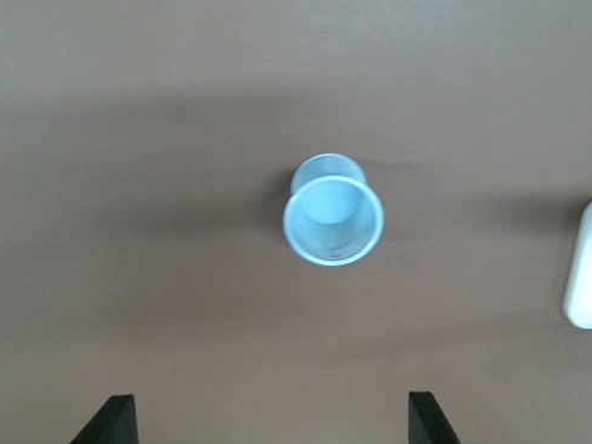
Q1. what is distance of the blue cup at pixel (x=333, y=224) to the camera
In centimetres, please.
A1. Close to 52cm.

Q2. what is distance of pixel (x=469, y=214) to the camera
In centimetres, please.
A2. Close to 52cm.

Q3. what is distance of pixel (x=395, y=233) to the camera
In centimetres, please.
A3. Close to 53cm.

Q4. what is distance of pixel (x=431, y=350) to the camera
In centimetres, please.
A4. Close to 59cm.

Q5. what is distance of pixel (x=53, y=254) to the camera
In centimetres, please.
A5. Close to 55cm.

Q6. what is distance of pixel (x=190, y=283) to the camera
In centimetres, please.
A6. Close to 56cm.

